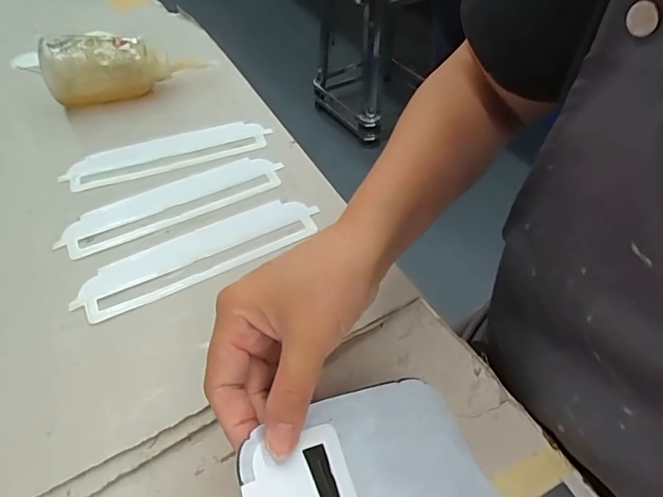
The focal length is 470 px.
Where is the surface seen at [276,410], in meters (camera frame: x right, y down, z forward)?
(-0.025, 0.074, 0.216)

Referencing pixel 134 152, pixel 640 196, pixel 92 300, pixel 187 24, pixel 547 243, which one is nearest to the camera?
pixel 640 196

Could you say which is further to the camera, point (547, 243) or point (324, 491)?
point (547, 243)

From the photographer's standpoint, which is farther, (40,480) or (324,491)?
(40,480)

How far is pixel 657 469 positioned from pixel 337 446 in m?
0.145

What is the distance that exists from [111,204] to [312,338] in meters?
0.270

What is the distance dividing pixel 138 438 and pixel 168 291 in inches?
4.18

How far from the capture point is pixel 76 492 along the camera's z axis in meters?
0.266

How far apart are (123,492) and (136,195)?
0.793 feet

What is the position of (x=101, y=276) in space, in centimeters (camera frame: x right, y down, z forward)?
(-17.2, 2.1, 36.2)

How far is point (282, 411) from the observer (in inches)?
8.49

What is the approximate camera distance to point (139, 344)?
1.064 feet

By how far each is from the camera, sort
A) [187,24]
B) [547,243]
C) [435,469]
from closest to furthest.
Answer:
[435,469] → [547,243] → [187,24]

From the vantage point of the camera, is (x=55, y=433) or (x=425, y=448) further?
(x=55, y=433)

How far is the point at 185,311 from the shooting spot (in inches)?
13.42

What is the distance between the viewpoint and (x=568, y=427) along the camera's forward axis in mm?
252

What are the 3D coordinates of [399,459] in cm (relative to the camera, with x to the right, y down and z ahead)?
(3.6, 11.2, 24.8)

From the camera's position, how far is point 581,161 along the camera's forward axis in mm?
243

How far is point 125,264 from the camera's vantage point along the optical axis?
370 millimetres

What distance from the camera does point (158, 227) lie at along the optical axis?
1.288ft

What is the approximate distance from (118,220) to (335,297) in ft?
0.808

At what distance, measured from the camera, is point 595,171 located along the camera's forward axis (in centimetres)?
23.2

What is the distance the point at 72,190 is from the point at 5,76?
0.766ft
